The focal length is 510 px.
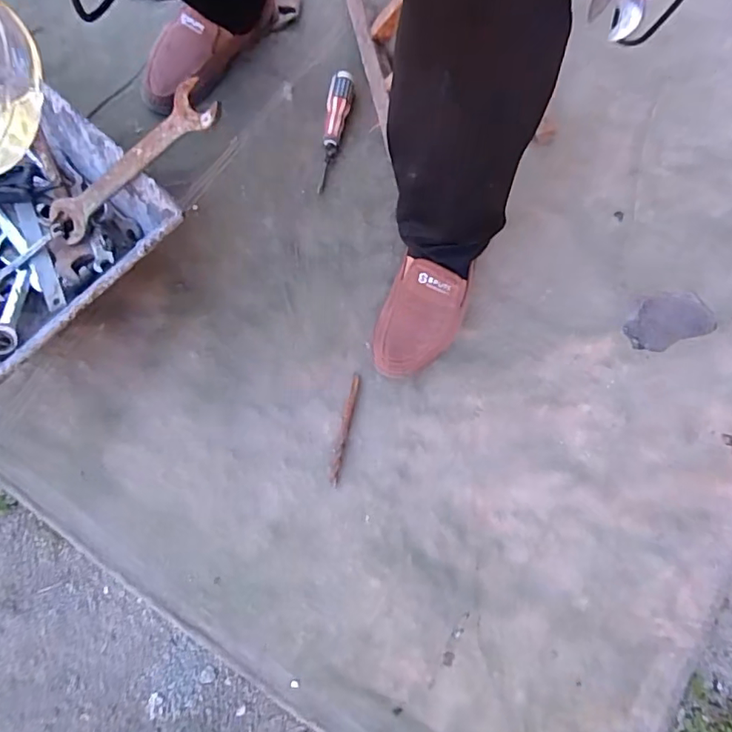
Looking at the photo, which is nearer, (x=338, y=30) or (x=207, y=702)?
(x=207, y=702)

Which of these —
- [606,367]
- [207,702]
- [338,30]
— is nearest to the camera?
[207,702]

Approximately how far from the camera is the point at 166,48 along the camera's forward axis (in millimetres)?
719

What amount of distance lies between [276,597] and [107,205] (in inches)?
20.14

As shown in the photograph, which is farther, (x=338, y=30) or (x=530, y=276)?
(x=338, y=30)

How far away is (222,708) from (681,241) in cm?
84.2

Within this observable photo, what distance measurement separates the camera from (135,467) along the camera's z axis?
2.012 feet

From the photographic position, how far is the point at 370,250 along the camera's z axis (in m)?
0.705

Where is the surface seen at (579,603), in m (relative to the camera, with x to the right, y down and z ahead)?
(0.243, 0.270, 0.579)

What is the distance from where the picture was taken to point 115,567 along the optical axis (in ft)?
1.929

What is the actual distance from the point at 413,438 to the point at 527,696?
30.6 centimetres

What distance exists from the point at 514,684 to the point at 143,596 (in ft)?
1.397

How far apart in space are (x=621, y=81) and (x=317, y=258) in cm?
55.5

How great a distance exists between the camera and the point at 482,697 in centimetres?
55.5

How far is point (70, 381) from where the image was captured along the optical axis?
24.43 inches

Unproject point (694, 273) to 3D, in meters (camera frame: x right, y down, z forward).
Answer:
(0.460, -0.129, 0.713)

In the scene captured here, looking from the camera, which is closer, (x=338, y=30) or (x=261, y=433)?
(x=261, y=433)

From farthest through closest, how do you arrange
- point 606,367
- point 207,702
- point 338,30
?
point 338,30 > point 606,367 > point 207,702

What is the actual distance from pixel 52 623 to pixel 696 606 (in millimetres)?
738

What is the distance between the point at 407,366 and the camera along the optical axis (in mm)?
638

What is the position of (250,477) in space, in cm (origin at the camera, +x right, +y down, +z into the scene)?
(-13.9, 13.4, 61.3)

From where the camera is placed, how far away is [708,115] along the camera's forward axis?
2.619 feet

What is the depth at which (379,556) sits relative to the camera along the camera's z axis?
596 mm
